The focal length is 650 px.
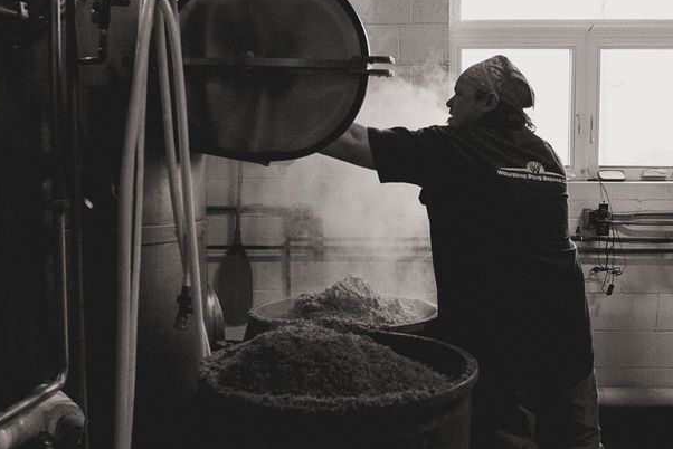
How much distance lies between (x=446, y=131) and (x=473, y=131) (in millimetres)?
85

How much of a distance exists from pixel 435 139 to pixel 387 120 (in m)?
1.29

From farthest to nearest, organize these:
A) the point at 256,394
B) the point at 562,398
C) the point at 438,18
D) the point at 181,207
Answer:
1. the point at 438,18
2. the point at 562,398
3. the point at 181,207
4. the point at 256,394

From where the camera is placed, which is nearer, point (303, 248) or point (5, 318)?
point (5, 318)

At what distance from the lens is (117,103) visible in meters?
1.74

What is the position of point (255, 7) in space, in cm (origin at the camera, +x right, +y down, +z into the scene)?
(-22, -59, 180)

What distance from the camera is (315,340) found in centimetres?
146

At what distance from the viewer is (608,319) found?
3168 millimetres

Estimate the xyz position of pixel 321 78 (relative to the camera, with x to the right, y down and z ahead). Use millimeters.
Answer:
(-38, -402, 1803)

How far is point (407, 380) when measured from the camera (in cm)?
140

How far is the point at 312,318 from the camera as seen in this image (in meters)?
2.02

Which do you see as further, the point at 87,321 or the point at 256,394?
the point at 87,321

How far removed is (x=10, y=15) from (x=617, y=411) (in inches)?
121

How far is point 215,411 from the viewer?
1.32 meters

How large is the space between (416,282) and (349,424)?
77.2 inches

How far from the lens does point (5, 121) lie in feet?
4.95

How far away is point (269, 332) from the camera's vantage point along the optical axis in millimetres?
1555

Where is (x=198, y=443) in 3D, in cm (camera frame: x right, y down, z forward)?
(-30, 48, 143)

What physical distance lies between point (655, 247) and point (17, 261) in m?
2.81

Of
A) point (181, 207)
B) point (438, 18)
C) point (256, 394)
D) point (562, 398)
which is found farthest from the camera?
point (438, 18)

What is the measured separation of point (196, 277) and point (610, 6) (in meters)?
2.71

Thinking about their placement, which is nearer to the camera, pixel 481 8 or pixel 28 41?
pixel 28 41

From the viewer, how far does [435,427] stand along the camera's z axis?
129 centimetres
